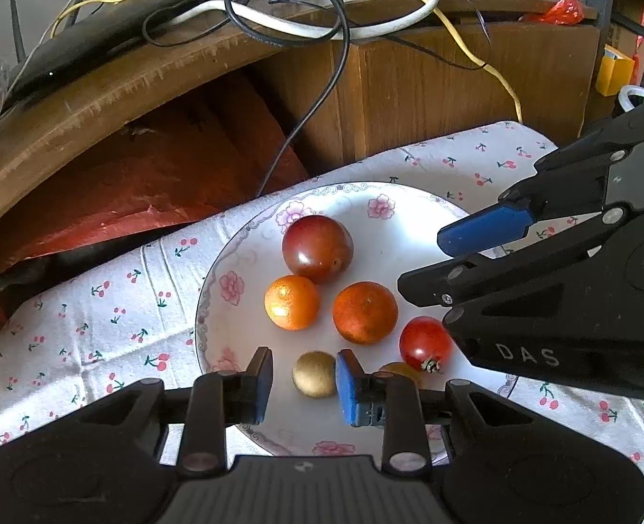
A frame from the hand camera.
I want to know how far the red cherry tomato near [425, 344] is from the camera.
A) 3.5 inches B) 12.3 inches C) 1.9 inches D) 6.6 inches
D
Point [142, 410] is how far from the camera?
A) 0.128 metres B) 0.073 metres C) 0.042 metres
B
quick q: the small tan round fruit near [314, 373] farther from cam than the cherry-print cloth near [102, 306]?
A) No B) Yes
A
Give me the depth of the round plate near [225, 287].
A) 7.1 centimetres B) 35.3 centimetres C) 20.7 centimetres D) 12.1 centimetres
C
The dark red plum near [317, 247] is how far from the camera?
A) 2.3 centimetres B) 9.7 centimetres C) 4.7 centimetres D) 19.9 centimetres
D
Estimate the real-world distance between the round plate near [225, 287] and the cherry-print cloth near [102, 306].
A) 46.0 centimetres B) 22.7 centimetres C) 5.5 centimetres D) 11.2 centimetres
D
